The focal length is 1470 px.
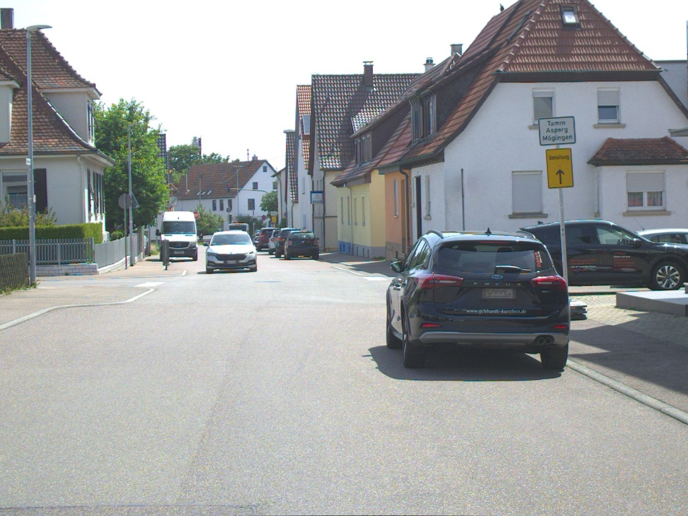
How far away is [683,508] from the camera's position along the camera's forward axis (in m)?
8.15

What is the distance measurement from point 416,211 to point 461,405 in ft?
143

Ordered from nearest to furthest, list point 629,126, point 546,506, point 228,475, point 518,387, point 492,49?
point 546,506 → point 228,475 → point 518,387 → point 629,126 → point 492,49

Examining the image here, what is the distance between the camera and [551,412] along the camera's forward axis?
41.0 feet

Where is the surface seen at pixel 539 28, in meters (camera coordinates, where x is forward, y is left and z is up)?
(47.26, -6.29, 7.32)

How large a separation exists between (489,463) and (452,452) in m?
0.42

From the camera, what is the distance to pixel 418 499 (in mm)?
8439

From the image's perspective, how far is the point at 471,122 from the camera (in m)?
48.1

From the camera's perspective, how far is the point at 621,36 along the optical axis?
47.4m

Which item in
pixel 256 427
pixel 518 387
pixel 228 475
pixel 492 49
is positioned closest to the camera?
pixel 228 475

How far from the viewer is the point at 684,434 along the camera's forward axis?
36.8ft

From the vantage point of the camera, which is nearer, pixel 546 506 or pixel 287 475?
pixel 546 506

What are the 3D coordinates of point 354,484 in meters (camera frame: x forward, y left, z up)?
(8.91, -0.06, -1.36)

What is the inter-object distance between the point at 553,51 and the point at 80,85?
2039 centimetres

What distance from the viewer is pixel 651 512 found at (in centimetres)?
807

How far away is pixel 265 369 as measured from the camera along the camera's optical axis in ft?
53.5

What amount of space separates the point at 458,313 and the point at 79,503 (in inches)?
294

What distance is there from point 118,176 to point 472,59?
16.4m

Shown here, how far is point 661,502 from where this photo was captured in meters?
8.32

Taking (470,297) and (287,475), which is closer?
(287,475)

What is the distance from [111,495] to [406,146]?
173 ft

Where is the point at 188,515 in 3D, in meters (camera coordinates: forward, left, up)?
(8.03, 0.85, -1.39)
